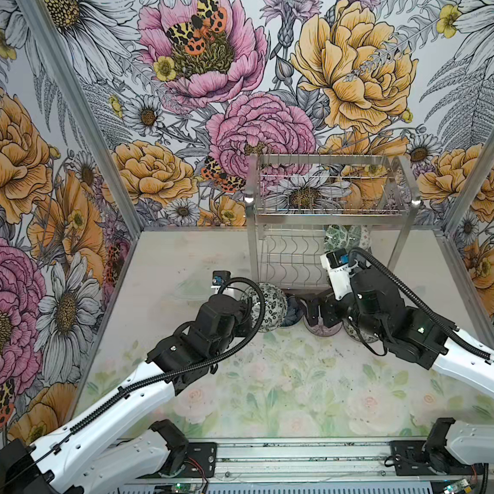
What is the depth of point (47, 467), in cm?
40.1
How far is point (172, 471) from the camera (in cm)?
66.6
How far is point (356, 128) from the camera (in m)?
0.974
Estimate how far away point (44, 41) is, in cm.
75.4
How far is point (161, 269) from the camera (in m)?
1.094
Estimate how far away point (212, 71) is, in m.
0.850
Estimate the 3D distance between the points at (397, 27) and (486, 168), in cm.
52.9
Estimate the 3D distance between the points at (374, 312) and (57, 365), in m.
0.789
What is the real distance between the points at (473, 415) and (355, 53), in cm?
96.3
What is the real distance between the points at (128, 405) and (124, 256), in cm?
82.4
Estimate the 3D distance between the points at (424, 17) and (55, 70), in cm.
89.8
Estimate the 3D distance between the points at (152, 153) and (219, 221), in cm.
33.6
